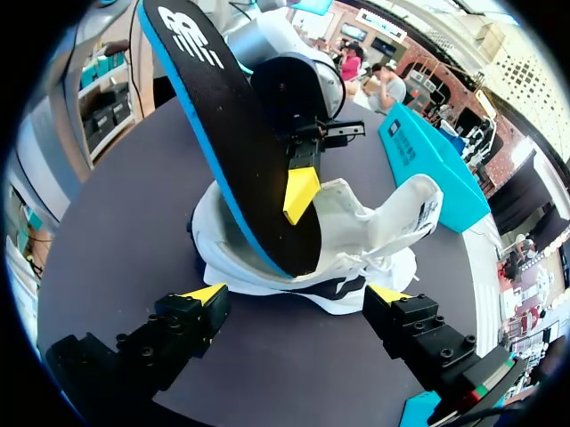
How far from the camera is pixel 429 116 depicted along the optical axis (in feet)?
12.409

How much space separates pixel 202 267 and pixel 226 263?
3.41 inches

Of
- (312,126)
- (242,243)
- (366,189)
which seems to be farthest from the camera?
(366,189)

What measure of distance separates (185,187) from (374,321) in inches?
10.93

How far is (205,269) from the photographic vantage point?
0.177m

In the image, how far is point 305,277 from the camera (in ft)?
0.447

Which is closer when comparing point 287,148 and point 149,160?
point 287,148

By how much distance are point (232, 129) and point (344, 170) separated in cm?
32.5

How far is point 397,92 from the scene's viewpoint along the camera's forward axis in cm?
135.2

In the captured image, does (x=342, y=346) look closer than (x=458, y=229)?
Yes

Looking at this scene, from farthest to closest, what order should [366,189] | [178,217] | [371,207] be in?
[366,189], [371,207], [178,217]

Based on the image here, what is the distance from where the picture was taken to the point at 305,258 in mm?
145

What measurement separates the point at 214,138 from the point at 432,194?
150 mm

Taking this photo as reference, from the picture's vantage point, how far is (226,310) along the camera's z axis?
3.90 inches

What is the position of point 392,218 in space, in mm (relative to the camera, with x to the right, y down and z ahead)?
(88, 0, 159)

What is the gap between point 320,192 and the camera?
0.164m

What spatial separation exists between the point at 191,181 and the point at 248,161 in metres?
0.210

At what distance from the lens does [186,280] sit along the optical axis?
0.587 feet

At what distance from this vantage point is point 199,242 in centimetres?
13.6

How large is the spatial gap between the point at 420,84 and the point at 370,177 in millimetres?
5231

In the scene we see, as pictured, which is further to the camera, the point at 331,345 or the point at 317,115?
the point at 331,345

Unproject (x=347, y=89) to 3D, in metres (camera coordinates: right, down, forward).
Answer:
(0.514, -1.327, 1.539)

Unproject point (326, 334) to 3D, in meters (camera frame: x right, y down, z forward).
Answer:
(0.035, 0.141, 0.195)
